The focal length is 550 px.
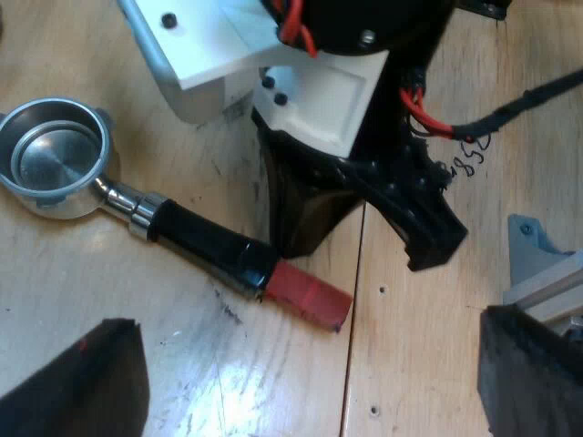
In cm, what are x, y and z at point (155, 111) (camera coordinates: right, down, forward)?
(-9.1, -7.7, 35.1)

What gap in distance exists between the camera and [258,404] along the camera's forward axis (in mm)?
294

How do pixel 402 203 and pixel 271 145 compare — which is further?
pixel 271 145

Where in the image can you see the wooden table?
(428, 363)

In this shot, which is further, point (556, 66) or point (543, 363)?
point (556, 66)

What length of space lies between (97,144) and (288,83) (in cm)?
14.5

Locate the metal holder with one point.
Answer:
(56,157)

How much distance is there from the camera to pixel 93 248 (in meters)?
0.309

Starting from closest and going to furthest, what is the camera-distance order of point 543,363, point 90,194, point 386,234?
point 543,363 < point 90,194 < point 386,234

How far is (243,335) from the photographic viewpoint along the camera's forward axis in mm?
307

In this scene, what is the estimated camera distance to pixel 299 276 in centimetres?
30.4

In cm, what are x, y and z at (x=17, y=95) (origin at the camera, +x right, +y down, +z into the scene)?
(-17.0, -8.3, 33.6)

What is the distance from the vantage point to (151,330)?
29.8cm

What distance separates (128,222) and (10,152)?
7.0 cm

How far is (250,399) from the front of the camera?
295 millimetres

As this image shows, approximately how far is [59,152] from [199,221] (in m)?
0.087

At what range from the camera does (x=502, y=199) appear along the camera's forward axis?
38.0 centimetres

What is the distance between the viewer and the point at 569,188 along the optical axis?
39.6cm

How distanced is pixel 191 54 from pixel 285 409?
0.640 ft
